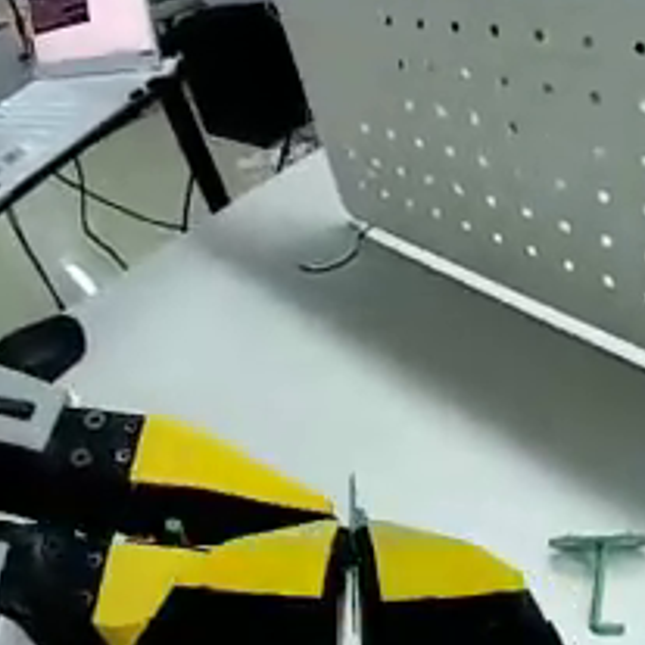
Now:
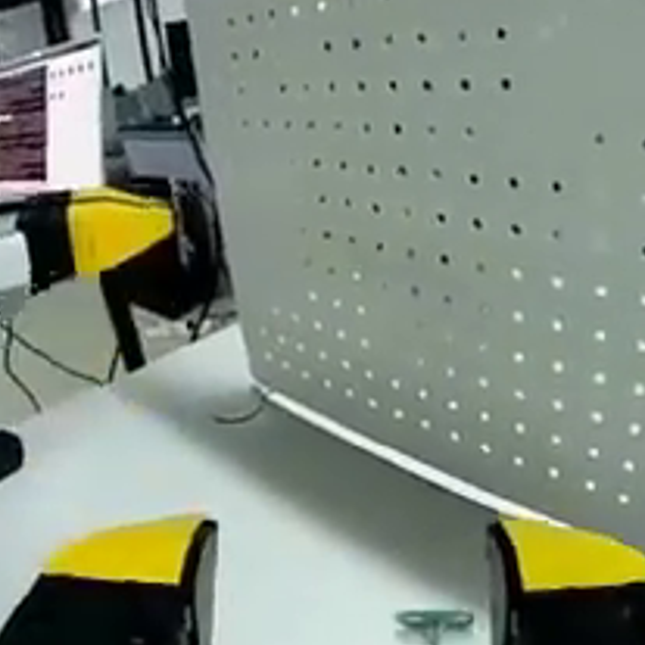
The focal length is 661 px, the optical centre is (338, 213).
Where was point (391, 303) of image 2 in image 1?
[514, 105]
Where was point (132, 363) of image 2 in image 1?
[214, 203]
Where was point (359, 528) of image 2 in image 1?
[491, 403]
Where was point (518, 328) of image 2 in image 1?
out of view
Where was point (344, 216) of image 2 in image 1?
out of view
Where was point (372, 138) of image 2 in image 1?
out of view
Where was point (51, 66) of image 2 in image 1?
out of view
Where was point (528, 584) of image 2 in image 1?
on the gripper
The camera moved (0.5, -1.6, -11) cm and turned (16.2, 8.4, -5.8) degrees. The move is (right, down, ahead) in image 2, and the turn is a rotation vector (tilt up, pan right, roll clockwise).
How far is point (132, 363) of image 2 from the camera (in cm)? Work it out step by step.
Same point in image 1: (214, 203)
Lens distortion: too large to triangulate
Estimated depth ≈ 96.5 cm
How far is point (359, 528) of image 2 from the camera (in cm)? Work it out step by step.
Same point in image 1: (491, 403)
Lens distortion: too large to triangulate
Estimated depth ≈ 41.5 cm
